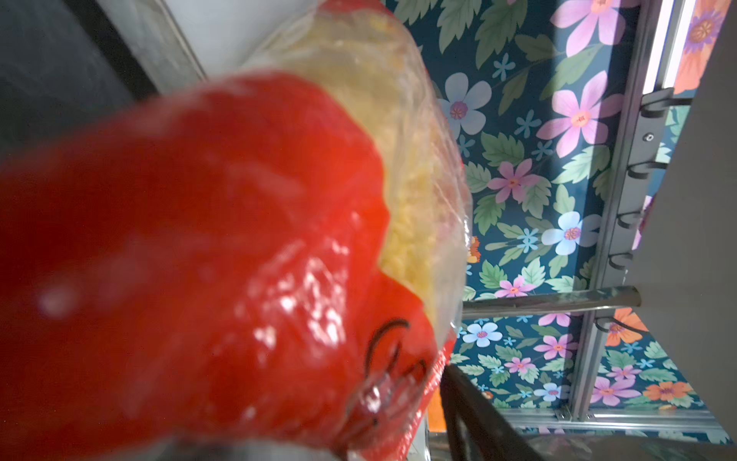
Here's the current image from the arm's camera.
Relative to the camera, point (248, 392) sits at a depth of 59 millimeters.
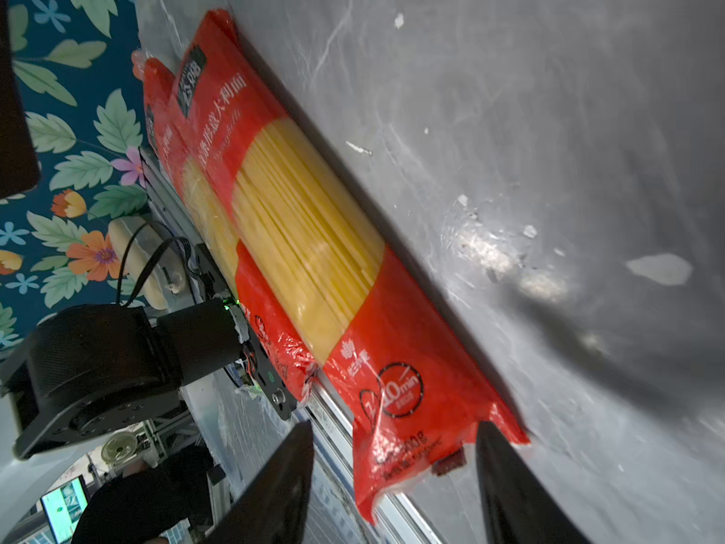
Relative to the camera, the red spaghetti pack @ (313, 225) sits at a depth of 150 millimeters.
